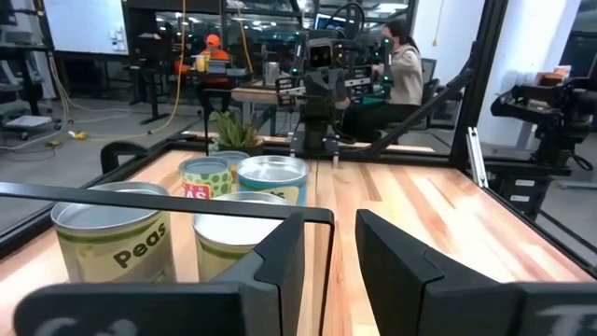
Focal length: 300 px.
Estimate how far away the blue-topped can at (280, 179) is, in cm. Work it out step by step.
Actual size ≈ 6.2 cm
Edges: (237, 174), (306, 182)
Size in pixels = sqrt((306 - 237)^2 + (182 - 174)^2) = 69 px
Depth = focal length * actual size / size in pixels = 300 * 6.2 / 69 = 27.0 cm
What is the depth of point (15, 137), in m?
3.331
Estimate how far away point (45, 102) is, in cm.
427.9
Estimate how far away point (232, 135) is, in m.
0.619
